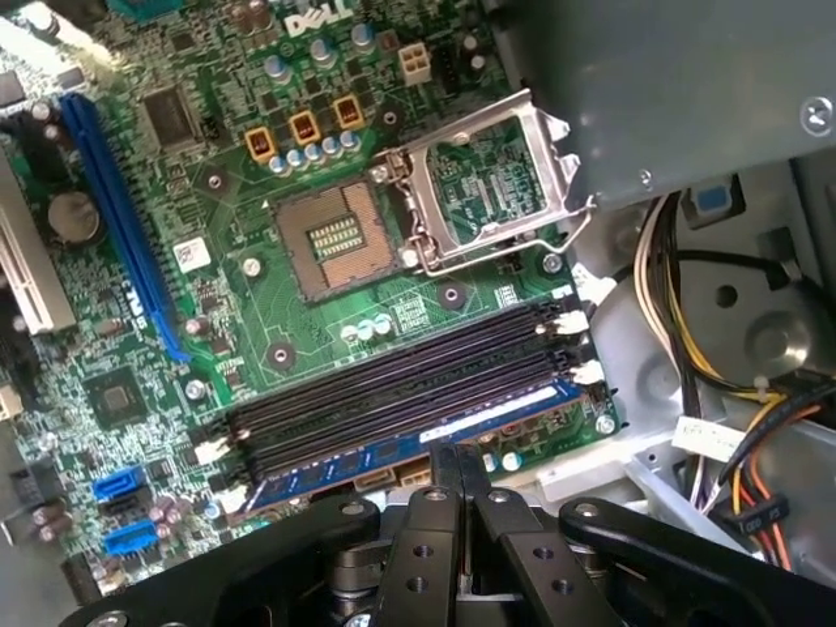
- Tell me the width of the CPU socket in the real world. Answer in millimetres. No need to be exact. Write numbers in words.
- thirty-nine millimetres
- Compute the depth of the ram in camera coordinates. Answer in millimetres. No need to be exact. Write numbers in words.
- one hundred ninety-five millimetres
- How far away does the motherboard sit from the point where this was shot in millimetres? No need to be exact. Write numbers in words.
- two hundred twelve millimetres
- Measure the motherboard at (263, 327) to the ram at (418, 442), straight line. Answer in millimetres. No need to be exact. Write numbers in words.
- seventy-nine millimetres
